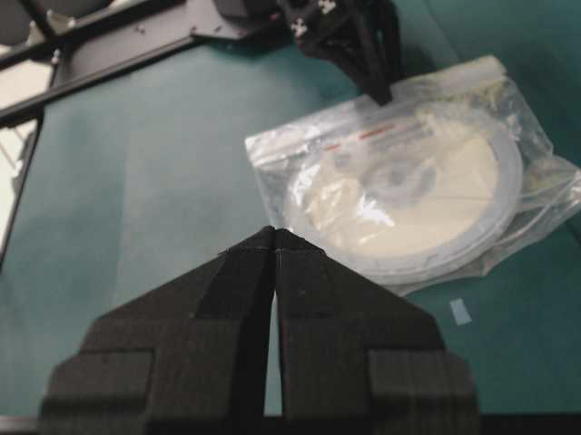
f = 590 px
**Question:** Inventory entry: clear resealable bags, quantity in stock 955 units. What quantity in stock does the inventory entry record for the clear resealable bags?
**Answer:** The inventory entry records 955 units in stock.

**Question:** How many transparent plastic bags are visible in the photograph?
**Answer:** There is one transparent plastic bag.

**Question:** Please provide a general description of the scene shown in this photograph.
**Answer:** A clear plastic bag containing a pale, round, flat item lies on a dark green surface. A black mechanical device reaches in from the top of the view, near the bag's upper edge. The dark fingers of a gripper occupy the lower part of the image.

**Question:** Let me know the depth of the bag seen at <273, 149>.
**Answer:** 53.3 cm

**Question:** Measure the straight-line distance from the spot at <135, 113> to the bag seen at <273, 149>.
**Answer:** 20.7 cm

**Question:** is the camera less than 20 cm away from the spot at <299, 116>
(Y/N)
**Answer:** N

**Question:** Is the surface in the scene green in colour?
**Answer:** Yes, it is dark green.

